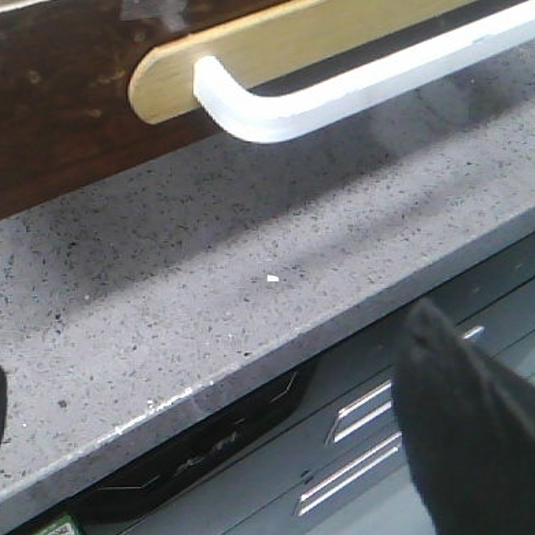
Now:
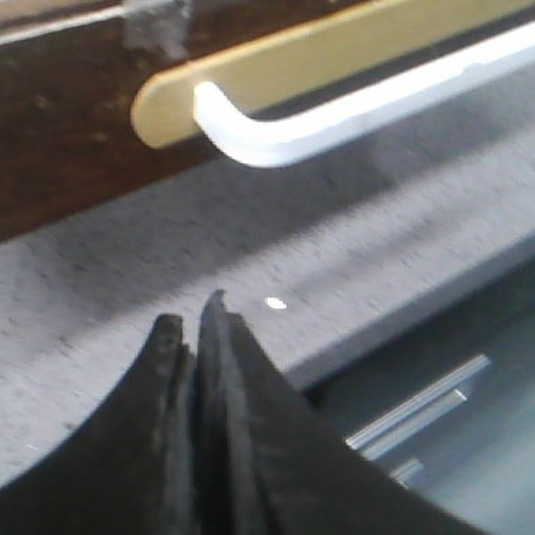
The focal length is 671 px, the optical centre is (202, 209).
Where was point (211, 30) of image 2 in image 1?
[213, 1]
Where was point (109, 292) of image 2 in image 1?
[105, 270]
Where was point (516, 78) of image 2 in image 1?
[521, 49]
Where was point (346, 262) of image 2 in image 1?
[346, 239]
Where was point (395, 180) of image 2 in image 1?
[397, 154]
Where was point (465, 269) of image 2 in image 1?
[467, 245]
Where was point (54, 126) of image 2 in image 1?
[47, 103]
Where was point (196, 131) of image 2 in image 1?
[196, 106]
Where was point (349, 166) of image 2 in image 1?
[349, 140]
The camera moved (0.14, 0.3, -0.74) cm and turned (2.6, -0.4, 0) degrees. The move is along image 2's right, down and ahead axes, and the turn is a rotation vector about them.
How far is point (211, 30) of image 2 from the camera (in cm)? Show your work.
In image 1: (213, 1)
Lens distortion: small
With the camera's turn undone = (213, 1) rotated by (-2.6, 0.4, 0) degrees = (218, 34)
Parallax in x = 218 - 211 = 7 px, too small to triangulate
Depth by eye: about 18.8 cm
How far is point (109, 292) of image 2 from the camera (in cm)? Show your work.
In image 1: (105, 270)
Lens distortion: small
With the camera's turn undone = (105, 270) rotated by (-2.6, 0.4, 0) degrees = (109, 301)
Parallax in y = 301 - 292 = 9 px, too small to triangulate
Depth by eye: about 33.1 cm
